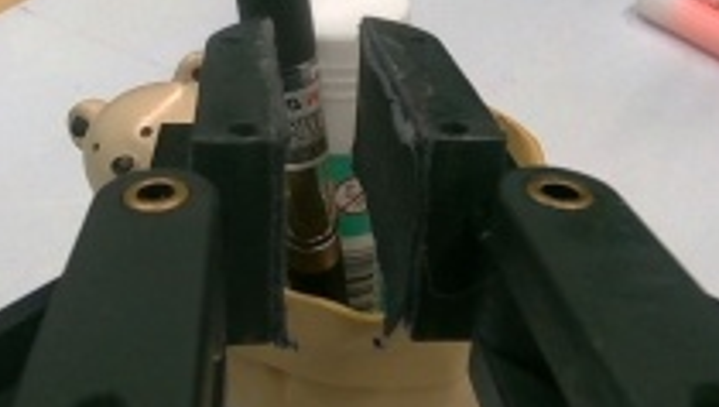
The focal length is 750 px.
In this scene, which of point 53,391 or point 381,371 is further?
point 381,371

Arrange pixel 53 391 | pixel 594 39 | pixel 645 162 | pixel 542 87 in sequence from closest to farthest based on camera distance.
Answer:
pixel 53 391 < pixel 645 162 < pixel 542 87 < pixel 594 39

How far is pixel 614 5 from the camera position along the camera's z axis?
33.8cm

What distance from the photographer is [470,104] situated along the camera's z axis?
9.1cm

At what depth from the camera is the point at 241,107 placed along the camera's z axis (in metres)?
0.09

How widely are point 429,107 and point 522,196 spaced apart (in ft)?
0.05

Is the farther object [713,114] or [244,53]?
[713,114]

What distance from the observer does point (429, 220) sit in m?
0.09

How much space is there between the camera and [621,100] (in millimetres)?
288

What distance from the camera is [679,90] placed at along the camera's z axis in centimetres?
29.2

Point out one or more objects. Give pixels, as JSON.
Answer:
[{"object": "white-capped marker", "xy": [357, 11]}]

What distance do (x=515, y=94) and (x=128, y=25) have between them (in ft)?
0.58

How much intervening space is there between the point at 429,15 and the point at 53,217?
18.5 cm

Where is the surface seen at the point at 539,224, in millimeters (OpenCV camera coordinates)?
(18, 2, 76)

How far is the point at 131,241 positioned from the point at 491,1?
0.30 metres

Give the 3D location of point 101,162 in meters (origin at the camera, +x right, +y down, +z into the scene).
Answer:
(-0.042, -0.007, 0.117)

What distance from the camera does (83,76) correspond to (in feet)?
0.99

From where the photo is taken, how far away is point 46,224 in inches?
9.48
